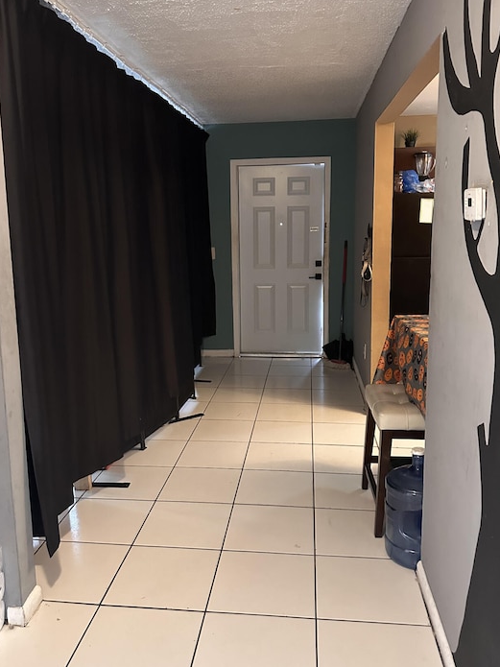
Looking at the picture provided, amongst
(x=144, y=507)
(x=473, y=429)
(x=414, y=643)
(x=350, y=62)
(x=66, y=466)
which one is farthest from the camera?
(x=350, y=62)

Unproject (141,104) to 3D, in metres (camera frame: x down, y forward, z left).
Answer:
(-1.25, 2.85, 0.59)

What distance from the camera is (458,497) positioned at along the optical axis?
1593 mm

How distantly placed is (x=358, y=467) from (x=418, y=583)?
953mm

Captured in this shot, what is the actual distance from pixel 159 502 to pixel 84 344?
916mm

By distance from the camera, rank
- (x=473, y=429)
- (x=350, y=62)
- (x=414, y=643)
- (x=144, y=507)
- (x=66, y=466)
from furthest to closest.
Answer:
(x=350, y=62) > (x=144, y=507) > (x=66, y=466) > (x=414, y=643) > (x=473, y=429)

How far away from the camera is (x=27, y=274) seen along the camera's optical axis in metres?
1.82

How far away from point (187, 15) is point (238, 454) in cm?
230

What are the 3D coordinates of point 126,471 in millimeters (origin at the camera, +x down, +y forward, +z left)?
(766, 2995, 689)

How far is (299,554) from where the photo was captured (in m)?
2.25

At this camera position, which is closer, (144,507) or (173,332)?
(144,507)

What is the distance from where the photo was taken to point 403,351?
2649 mm

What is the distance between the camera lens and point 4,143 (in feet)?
5.56

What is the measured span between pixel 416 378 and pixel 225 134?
11.5 feet

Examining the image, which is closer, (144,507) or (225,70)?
(144,507)

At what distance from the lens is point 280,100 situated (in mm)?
4035

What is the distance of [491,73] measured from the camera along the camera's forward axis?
4.13ft

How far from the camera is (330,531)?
7.92ft

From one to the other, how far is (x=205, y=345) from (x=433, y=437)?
3.78 m

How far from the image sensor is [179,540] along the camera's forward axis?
235 centimetres

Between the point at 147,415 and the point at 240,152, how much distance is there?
3010 millimetres

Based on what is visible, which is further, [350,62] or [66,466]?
[350,62]

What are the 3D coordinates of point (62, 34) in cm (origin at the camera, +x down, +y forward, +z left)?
(-117, 204, 73)
